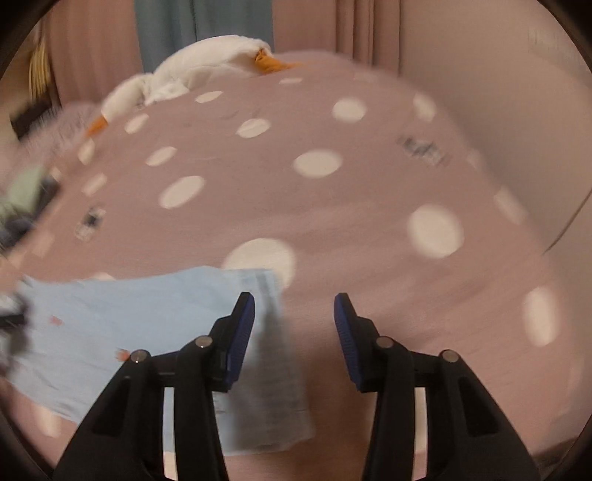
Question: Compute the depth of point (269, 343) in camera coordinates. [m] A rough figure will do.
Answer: About 0.15 metres.

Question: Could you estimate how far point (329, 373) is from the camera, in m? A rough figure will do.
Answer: About 0.13 metres.

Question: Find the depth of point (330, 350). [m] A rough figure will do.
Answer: About 0.14 metres.

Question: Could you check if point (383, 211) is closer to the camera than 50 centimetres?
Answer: Yes.

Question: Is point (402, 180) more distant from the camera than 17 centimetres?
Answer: Yes.

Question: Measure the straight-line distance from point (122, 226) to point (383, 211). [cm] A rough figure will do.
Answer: About 33 centimetres.

